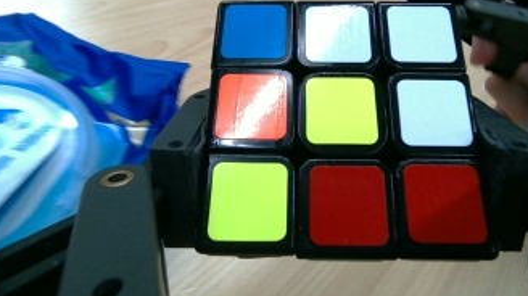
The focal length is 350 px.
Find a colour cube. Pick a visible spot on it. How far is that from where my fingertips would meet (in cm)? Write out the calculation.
Where the fingertips would meet: at (324, 126), depth ≈ 11.2 cm
Colour cube: at (342, 177), depth ≈ 7.7 cm
Ahead = object depth - fingertip depth = 7.7 - 11.2 = -3.5 cm
Right of the fingertips ≈ 0.1 cm
Down from the fingertips ≈ 0.9 cm
Distance = √(ahead² + right² + down²) = √((-3.5)² + 0.1² + 0.9²) = 3.6 cm
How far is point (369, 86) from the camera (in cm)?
8.5
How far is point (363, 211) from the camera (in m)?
0.07
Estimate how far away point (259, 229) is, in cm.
7.3
